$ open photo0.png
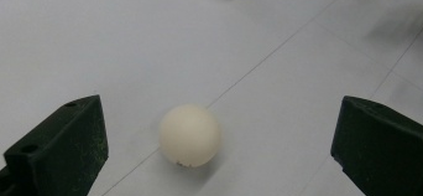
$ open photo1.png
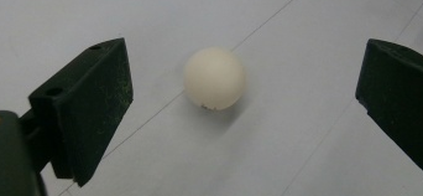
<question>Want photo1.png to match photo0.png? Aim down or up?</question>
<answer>Up.</answer>
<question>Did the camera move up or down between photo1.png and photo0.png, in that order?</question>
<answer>Up.</answer>
